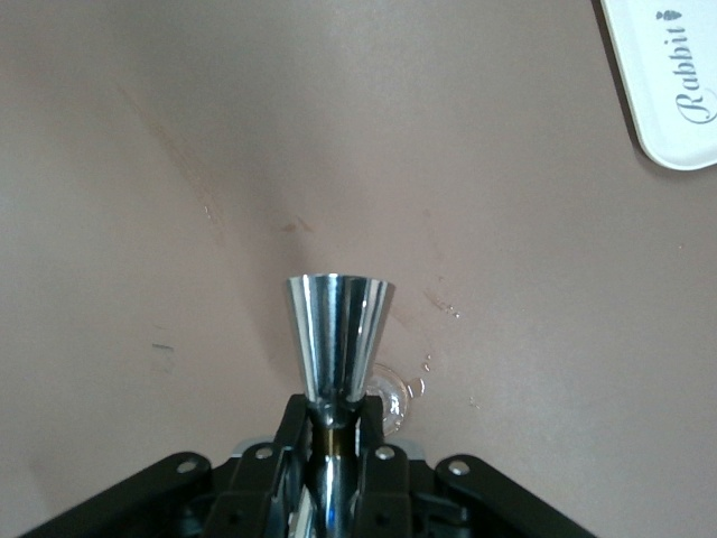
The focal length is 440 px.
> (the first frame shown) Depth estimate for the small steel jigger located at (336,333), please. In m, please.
I'd estimate 0.137 metres.
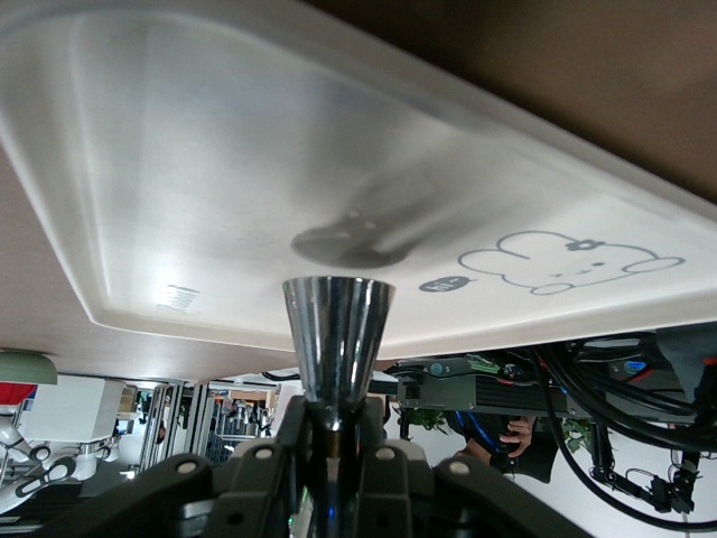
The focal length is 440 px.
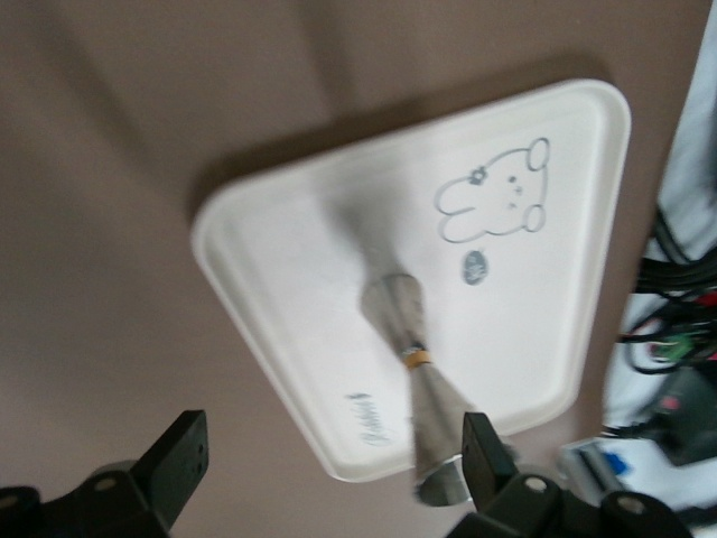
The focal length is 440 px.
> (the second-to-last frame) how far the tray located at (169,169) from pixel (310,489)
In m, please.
That's roughly 0.102 metres.
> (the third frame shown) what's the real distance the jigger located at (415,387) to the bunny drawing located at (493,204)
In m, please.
My estimate is 0.107 metres.
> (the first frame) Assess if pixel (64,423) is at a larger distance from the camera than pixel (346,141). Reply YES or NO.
YES
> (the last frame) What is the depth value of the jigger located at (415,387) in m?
Its depth is about 0.211 metres.
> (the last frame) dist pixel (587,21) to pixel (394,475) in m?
0.400 metres or so.
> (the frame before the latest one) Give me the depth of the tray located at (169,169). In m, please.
Depth: 0.105 metres.
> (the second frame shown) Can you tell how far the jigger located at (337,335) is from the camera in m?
Its depth is about 0.136 metres.
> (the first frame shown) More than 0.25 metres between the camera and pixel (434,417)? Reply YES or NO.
YES
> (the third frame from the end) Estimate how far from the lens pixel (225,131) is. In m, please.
That's 0.354 metres.
